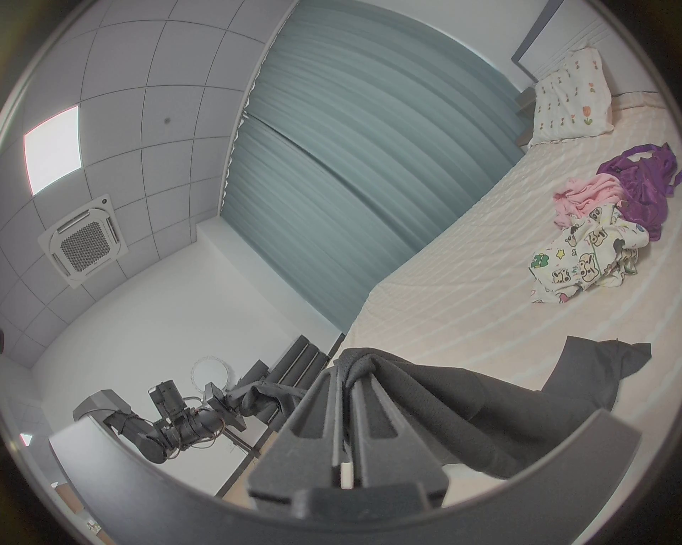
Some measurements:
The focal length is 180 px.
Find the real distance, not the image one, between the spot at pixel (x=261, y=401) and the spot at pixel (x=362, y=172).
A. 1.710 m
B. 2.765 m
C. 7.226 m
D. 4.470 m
A.
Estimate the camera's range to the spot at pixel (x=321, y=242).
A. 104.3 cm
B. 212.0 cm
B.
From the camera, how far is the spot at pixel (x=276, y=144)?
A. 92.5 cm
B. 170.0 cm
B.
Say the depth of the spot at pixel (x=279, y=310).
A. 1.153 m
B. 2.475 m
B.
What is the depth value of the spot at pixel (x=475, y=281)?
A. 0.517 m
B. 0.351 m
A.
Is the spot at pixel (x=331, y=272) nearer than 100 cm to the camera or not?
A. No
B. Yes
A.
